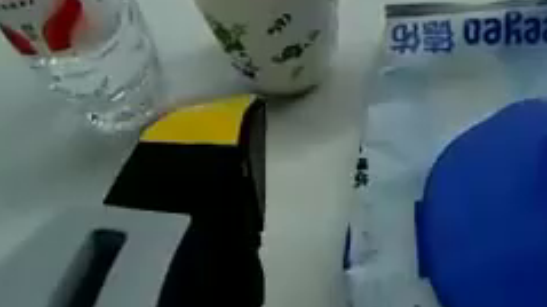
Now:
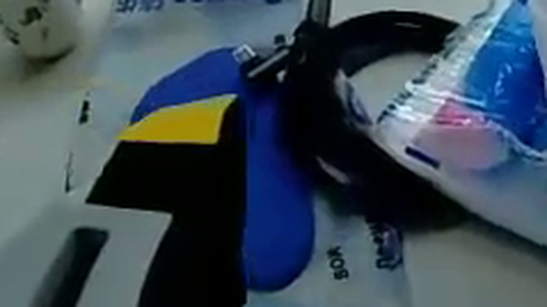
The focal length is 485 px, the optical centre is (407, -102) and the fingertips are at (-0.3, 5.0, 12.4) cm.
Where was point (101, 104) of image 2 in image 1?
[383, 162]
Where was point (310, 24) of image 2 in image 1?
out of view
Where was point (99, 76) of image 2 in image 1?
[373, 127]
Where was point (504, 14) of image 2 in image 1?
out of view
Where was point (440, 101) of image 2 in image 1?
out of view
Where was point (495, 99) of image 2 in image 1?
out of view
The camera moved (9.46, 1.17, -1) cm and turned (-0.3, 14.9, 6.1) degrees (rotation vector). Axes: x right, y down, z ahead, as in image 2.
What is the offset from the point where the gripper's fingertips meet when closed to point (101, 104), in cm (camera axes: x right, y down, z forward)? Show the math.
Same point in image 1: (383, 162)
Lens distortion: too large to triangulate
Depth by eye: about 17.5 cm
Right of the camera: about -14.0 cm
Down from the camera: about 9.4 cm
From the fingertips = (right, down, depth) - fingertips = (-14.0, 9.4, 17.5) - (-0.3, 5.0, 12.4) = (-13.7, 4.4, 5.1) cm
Is that point where the fingertips would close? no
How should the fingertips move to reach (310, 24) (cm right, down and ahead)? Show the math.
Same point in image 1: out of view, so can't triangulate
Depth by eye: about 20.6 cm
Right of the camera: about -4.3 cm
Down from the camera: about 5.6 cm
From the fingertips = (right, down, depth) - fingertips = (-4.3, 5.6, 20.6) - (-0.3, 5.0, 12.4) = (-4.0, 0.6, 8.2) cm
Is that point where the fingertips would close? no
